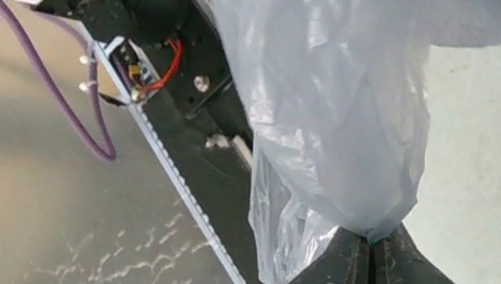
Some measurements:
<question>I'm trying to tell which is farther from the camera, the bag at (350, 40) or the spot at (51, 160).</question>
<answer>spot at (51, 160)</answer>
<question>I'm trying to tell which is farther from the camera, the spot at (316, 89) or the spot at (51, 239).</question>
<answer>spot at (51, 239)</answer>
<question>I'm trying to tell which is farther from the camera, the spot at (223, 99) or the spot at (68, 92).</question>
<answer>spot at (68, 92)</answer>
<question>I'm trying to tell which is farther from the camera, the spot at (11, 273) or the spot at (150, 1).</question>
<answer>spot at (11, 273)</answer>
<question>how far between the bag at (350, 40) and the spot at (51, 239)
Report lengths in inches. Leave out the unit.</question>
<answer>22.3</answer>
